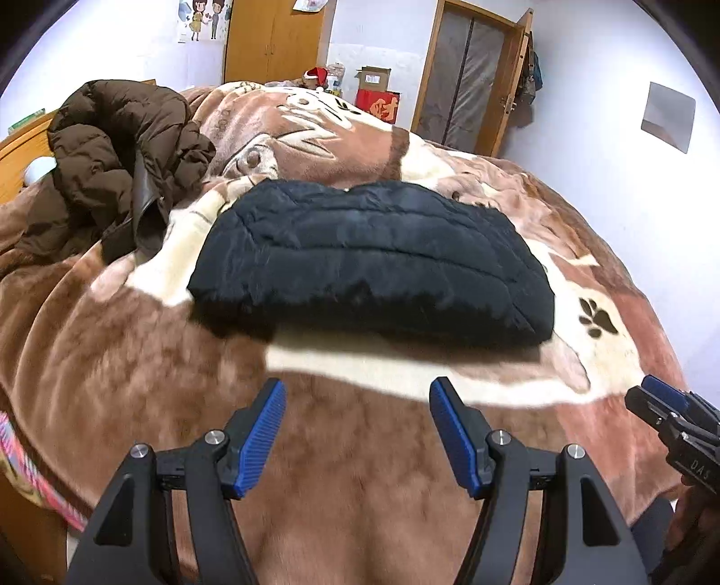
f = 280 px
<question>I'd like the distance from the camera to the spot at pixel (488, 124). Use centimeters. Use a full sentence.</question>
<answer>In camera coordinates, the spot at pixel (488, 124) has a depth of 203.2 cm.</answer>
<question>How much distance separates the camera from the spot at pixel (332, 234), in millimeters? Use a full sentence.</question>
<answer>The distance between the lens and the spot at pixel (332, 234) is 314 mm.</answer>
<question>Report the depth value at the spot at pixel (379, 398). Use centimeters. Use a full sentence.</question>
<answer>The spot at pixel (379, 398) has a depth from the camera of 28.6 cm.</answer>
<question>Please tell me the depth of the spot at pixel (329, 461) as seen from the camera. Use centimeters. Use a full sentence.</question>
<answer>The spot at pixel (329, 461) lies at roughly 22.3 cm from the camera.</answer>
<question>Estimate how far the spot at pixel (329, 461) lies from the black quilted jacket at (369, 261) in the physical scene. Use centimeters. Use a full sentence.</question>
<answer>The direct distance between the black quilted jacket at (369, 261) and the spot at pixel (329, 461) works out to 20.6 cm.</answer>
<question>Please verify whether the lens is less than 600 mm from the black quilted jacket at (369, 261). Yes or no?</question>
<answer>Yes.</answer>
